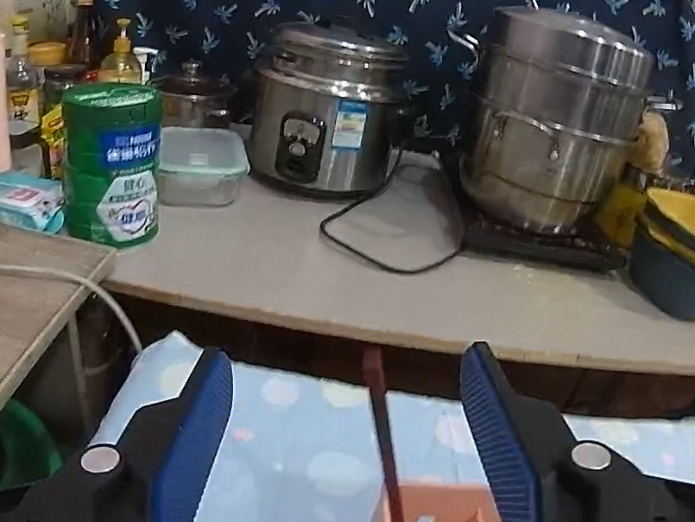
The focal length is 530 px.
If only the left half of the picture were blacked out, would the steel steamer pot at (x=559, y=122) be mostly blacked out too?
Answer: no
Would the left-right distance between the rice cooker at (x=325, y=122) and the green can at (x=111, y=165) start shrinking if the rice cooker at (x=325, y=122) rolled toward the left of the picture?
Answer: yes
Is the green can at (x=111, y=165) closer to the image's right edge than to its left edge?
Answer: no
